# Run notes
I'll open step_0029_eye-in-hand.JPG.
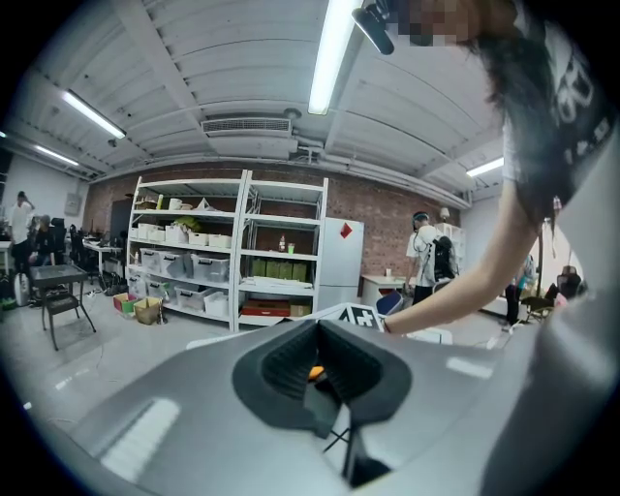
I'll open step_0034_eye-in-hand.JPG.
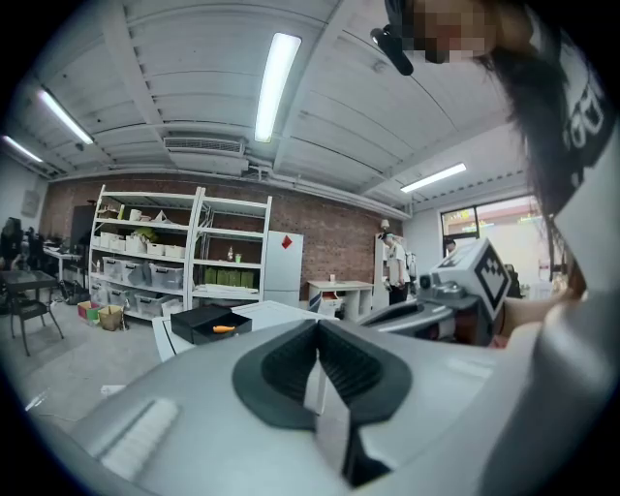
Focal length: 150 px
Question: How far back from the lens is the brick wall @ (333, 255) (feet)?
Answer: about 10.3 ft

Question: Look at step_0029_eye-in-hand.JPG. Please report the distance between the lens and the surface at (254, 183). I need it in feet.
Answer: about 5.5 ft

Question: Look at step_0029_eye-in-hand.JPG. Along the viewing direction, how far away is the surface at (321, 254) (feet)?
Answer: about 5.5 ft

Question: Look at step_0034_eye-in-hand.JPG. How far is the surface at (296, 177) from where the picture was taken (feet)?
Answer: about 9.6 ft

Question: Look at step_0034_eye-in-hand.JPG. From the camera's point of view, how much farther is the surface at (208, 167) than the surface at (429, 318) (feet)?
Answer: about 6.3 ft

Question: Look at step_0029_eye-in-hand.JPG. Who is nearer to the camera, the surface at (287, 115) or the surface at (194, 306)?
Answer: the surface at (287, 115)

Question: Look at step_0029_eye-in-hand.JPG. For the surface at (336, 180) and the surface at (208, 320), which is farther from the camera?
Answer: the surface at (336, 180)

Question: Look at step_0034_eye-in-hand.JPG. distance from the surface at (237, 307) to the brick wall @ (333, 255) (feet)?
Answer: about 8.1 ft

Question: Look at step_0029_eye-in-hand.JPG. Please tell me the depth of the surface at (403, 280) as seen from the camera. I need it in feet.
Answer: about 7.4 ft

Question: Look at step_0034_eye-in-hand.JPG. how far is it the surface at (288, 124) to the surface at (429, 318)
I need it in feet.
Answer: about 6.9 ft

